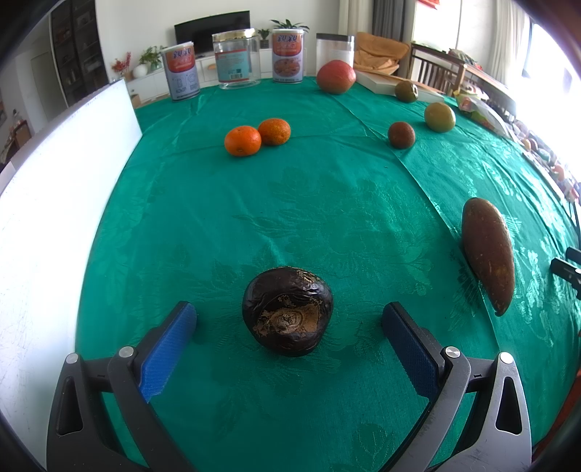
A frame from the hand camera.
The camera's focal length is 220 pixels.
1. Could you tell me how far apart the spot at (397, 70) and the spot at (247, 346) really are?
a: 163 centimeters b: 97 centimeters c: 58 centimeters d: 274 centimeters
d
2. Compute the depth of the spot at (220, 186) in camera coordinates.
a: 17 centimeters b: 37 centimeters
a
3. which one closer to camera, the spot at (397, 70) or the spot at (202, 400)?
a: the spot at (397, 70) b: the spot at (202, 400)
b
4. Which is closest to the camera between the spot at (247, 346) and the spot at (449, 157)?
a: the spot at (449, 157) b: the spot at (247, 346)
b
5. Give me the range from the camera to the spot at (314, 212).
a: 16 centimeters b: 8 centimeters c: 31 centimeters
a
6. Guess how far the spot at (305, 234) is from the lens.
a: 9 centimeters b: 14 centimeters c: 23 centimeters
b
